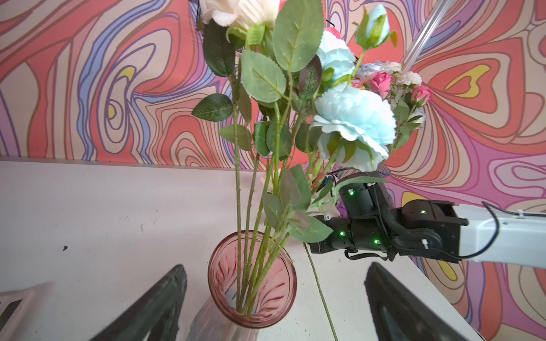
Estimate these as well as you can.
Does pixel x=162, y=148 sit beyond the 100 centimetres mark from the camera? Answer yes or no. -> No.
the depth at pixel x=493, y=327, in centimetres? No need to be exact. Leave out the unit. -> 54
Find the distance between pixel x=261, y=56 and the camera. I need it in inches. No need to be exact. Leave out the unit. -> 6
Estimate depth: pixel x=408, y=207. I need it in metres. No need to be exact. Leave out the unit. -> 0.31
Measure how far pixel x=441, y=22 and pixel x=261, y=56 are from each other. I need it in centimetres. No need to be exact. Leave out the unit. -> 90
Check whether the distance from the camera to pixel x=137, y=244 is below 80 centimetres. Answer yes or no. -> Yes.
